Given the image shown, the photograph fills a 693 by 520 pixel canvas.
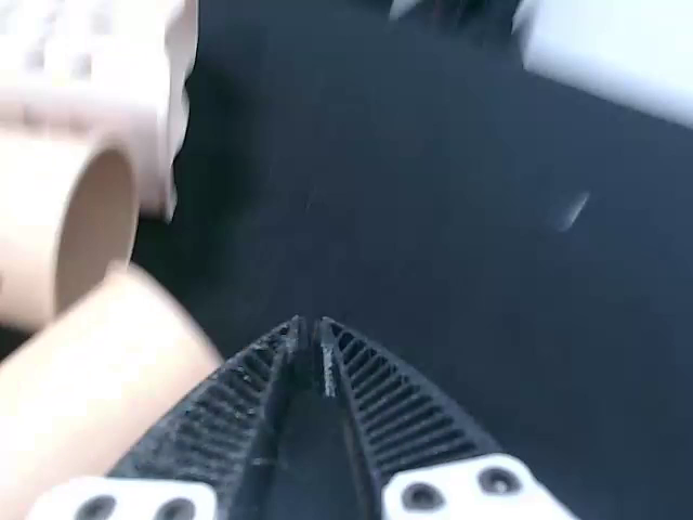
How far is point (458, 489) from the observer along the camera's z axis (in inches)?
2.99

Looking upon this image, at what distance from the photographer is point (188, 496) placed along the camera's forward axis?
2.91 inches

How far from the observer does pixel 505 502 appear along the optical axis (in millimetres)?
74

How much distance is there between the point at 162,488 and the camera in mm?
75

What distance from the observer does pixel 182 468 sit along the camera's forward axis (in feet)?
0.272
